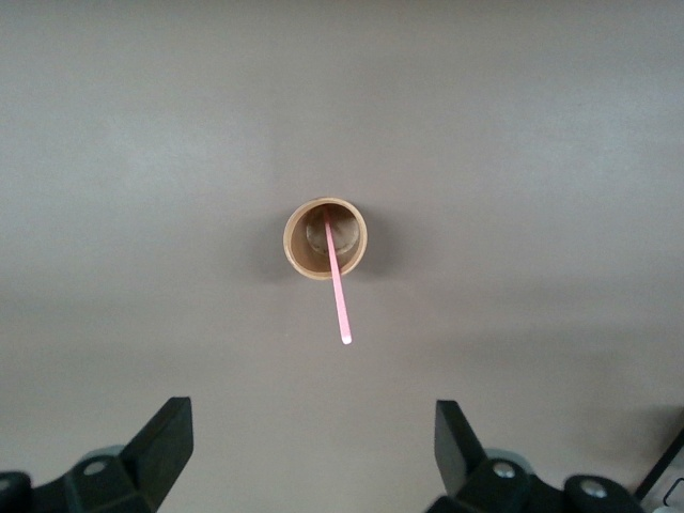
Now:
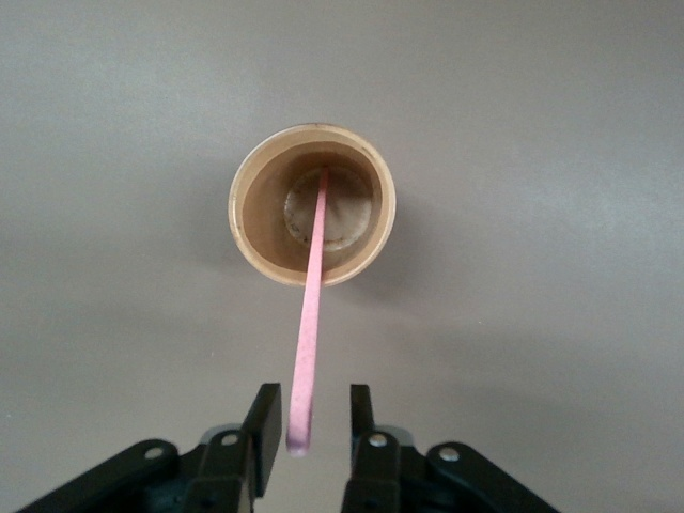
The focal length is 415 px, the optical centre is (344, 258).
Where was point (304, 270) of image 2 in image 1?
[329, 270]
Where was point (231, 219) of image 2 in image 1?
[288, 256]
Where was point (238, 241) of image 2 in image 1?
[294, 265]
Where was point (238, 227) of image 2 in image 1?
[292, 258]
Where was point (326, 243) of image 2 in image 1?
[337, 250]
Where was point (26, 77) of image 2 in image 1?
[134, 201]
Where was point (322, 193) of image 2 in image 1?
[327, 224]
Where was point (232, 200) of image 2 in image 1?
[285, 246]
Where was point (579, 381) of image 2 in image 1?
[518, 292]
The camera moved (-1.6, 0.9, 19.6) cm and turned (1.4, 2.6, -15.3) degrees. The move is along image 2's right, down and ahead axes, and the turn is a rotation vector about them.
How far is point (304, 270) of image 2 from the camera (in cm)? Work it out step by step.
In image 1: (329, 270)
Lens distortion: small
With the camera's turn undone = (329, 270) rotated by (-1.4, -2.6, 15.3) degrees = (306, 273)
Parallax in y = 273 - 270 = 3 px, too small to triangulate
Estimated depth ≈ 22.1 cm
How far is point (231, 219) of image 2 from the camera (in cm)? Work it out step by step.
In image 1: (288, 256)
Lens distortion: small
With the camera's turn undone = (288, 256) rotated by (-1.4, -2.6, 15.3) degrees = (270, 249)
Parallax in x = 270 - 231 = 39 px
Pixels from centre = 270 - 344 = -74 px
Depth = (focal length * move right - pixels from centre * move ahead) / parallax = (415 * (-1.6) - (-74) * 19.6) / 39 = (-664 - (-1450.4)) / 39 = 786.4 / 39 = 20.2 cm
